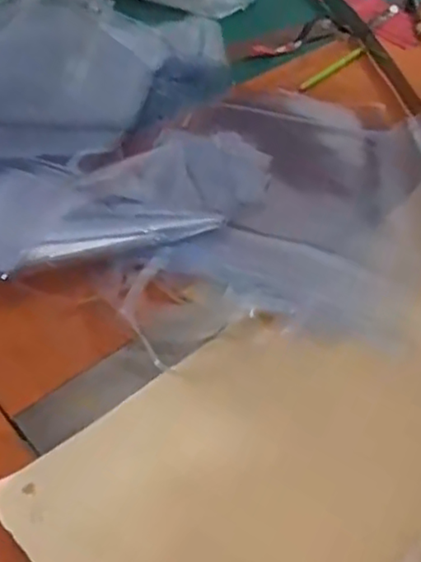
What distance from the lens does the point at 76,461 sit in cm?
41.8

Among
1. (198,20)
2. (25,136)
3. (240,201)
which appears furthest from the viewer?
(198,20)

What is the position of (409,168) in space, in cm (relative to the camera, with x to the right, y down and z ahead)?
(18.8, -10.6, 58.2)

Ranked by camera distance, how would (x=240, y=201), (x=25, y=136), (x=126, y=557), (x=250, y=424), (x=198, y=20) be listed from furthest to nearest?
1. (x=198, y=20)
2. (x=25, y=136)
3. (x=240, y=201)
4. (x=250, y=424)
5. (x=126, y=557)

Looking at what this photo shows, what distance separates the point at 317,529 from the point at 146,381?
5.95 inches

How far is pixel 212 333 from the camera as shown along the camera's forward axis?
18.81 inches

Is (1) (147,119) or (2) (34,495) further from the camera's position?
(1) (147,119)

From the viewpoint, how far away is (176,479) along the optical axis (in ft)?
1.35

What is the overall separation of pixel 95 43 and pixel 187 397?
1.483 ft

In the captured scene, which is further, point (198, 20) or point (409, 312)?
point (198, 20)

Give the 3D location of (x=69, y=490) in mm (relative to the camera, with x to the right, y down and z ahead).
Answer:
(-85, 128, 405)

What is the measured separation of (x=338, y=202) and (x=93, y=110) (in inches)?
11.22

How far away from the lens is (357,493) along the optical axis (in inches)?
16.41

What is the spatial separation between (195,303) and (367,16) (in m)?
0.53

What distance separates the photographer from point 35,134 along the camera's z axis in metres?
0.65

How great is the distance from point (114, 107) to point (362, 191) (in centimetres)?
28.4

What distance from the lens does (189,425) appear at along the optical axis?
432 mm

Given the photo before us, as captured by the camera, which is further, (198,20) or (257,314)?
(198,20)

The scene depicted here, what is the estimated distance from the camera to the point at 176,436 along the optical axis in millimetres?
427

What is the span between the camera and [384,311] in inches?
18.55

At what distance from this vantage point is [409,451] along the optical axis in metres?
0.43

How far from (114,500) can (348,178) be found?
35.7cm

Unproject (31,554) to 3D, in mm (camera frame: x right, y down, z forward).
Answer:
(-100, 154, 376)
